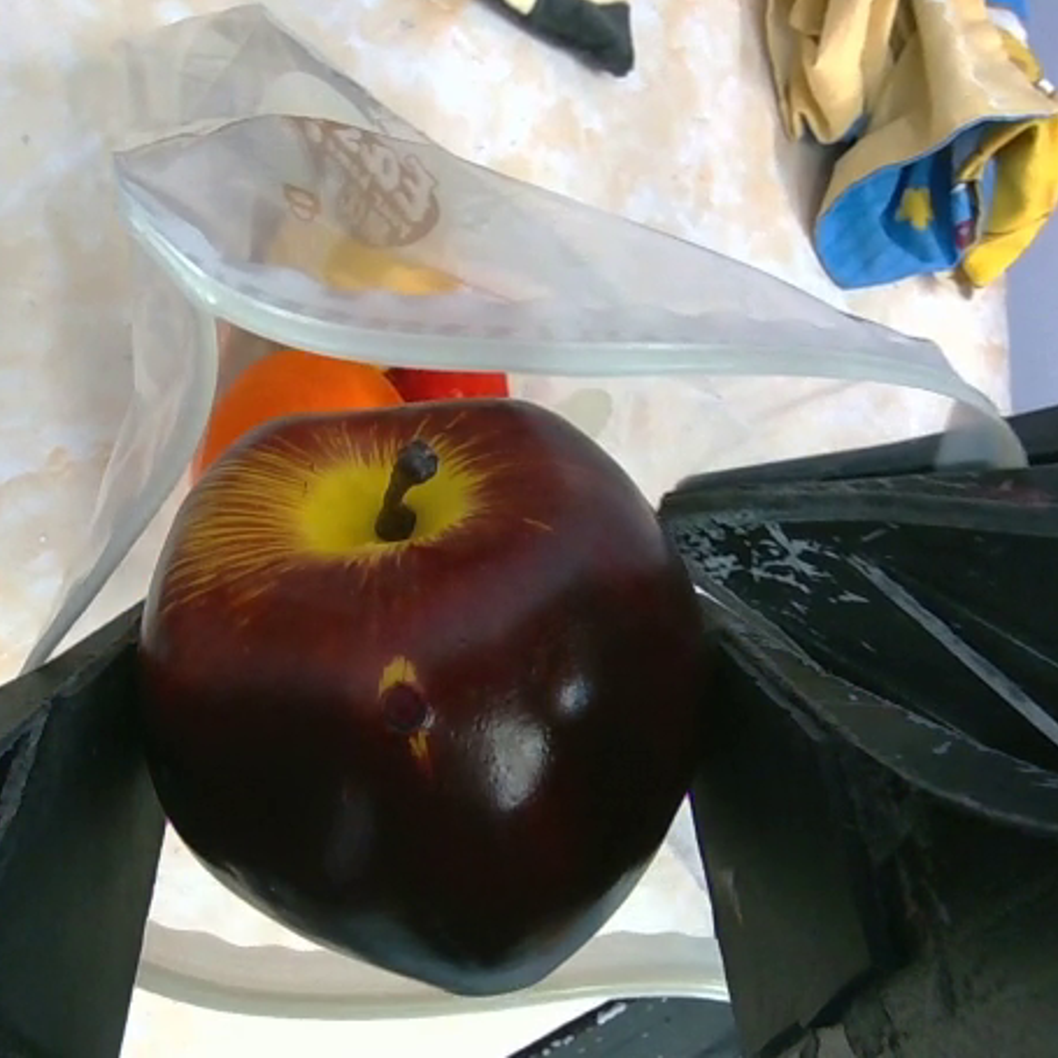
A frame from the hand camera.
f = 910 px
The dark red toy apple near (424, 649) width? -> 6.9 cm
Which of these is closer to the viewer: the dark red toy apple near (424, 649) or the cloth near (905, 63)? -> The dark red toy apple
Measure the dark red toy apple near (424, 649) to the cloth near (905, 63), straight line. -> 54.2 cm
